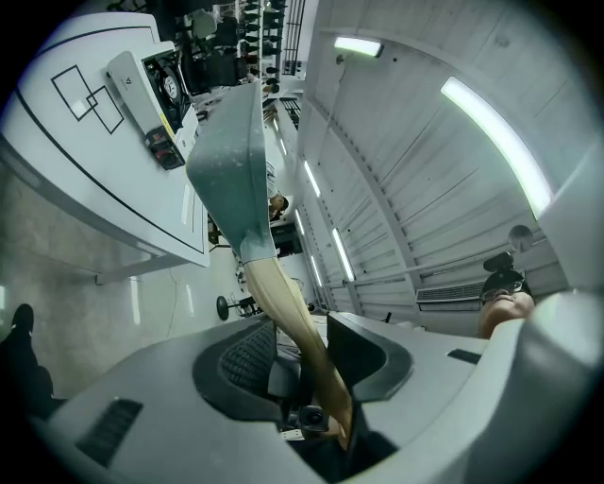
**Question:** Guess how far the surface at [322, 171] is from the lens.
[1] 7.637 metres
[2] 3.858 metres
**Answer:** 2

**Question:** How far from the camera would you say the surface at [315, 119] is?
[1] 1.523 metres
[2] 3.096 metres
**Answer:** 2

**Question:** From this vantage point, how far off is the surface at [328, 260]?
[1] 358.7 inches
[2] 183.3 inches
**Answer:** 2

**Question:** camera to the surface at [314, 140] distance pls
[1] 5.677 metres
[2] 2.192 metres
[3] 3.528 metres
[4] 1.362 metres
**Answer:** 3

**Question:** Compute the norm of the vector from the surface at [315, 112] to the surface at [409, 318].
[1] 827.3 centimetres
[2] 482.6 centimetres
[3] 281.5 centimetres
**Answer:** 2

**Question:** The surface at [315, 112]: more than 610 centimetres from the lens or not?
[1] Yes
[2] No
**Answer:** 2

